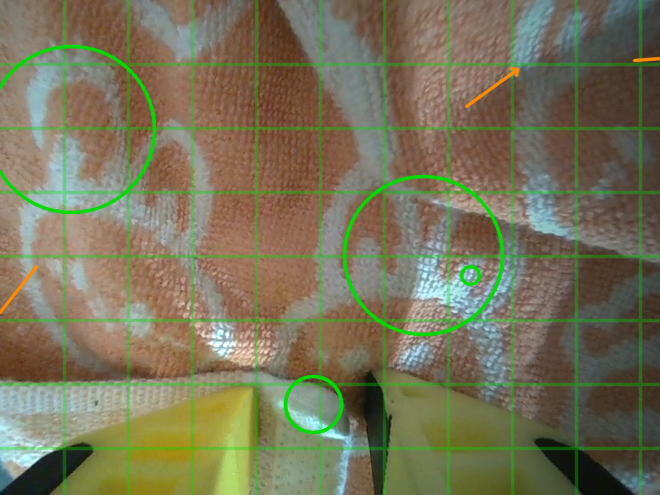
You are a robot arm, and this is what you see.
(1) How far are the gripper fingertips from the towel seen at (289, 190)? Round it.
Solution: 4 cm
